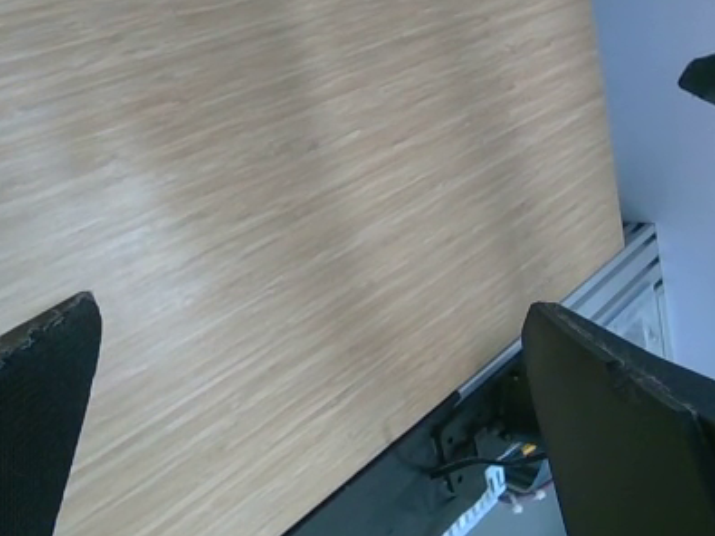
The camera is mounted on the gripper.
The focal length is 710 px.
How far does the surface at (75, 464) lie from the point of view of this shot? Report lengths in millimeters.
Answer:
397 millimeters.
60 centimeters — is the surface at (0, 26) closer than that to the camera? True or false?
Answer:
True.
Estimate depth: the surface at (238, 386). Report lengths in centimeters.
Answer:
47 centimeters.
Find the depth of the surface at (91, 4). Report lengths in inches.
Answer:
15 inches.
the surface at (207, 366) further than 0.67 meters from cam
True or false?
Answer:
False.
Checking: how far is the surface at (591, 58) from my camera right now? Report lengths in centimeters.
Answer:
71 centimeters.
